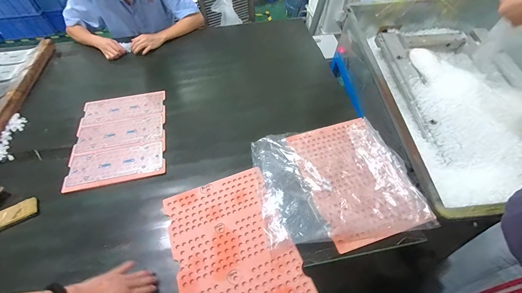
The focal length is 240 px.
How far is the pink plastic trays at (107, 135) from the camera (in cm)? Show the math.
Opposite edges: (68, 161), (166, 161)
True size ≈ 33.6 cm
Size in pixels = 166 − 68 = 98 px
Depth = focal length × true size ÷ size in pixels = 240 × 33.6 ÷ 98 = 82.3 cm
